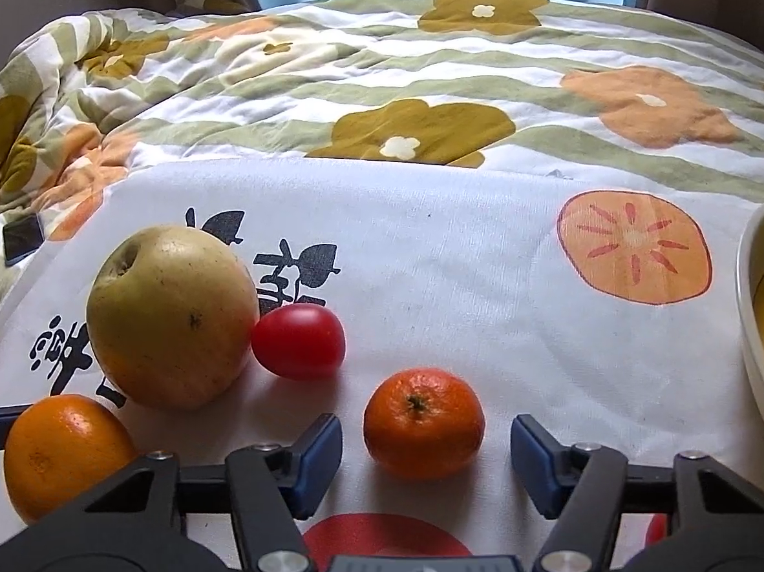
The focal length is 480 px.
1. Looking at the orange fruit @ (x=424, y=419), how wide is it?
3.9 cm
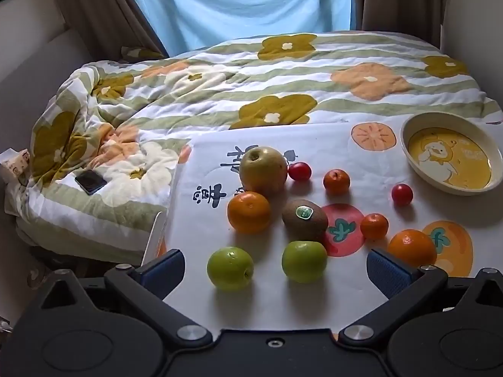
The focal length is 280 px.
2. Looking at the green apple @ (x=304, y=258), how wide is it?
5.2 cm
